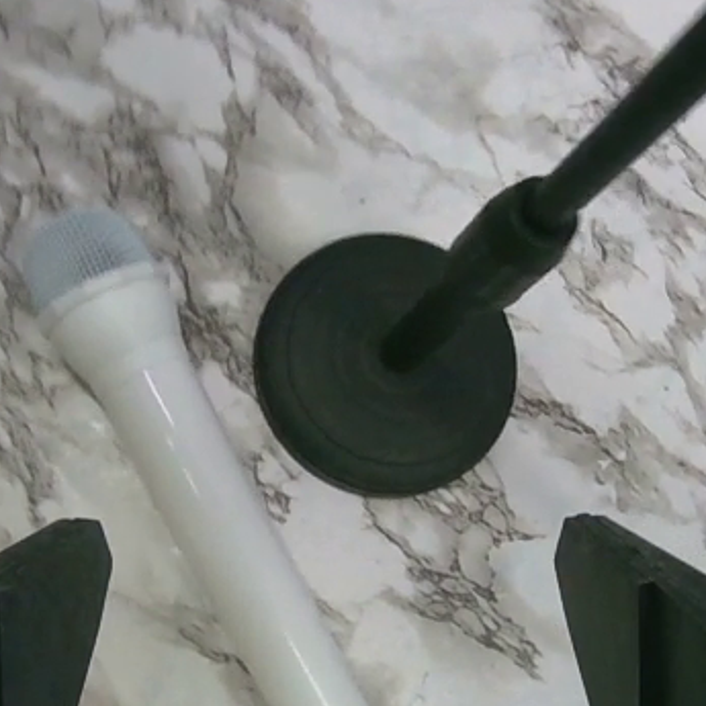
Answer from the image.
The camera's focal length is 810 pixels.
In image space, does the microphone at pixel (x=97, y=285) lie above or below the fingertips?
Above.
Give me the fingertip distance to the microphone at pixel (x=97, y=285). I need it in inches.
About 6.3 in.
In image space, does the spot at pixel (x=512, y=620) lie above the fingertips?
No.
